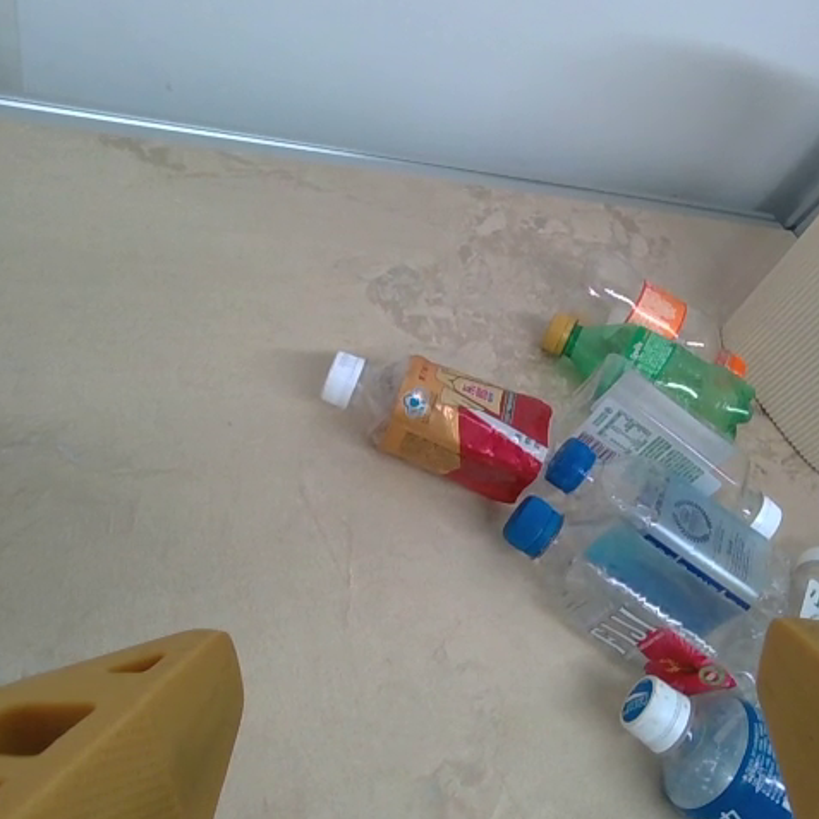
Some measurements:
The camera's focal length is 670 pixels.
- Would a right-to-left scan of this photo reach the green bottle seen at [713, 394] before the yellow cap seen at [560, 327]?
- Yes
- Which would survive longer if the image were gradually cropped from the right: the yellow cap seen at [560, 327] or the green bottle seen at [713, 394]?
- The yellow cap
